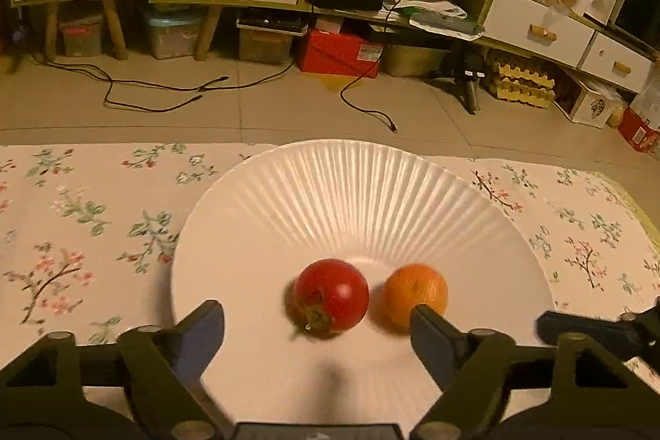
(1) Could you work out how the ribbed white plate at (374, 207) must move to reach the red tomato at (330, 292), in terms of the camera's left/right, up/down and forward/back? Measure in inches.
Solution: 1.2 in to the left; 1.7 in down; 2.7 in back
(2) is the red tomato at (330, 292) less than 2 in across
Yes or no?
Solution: yes
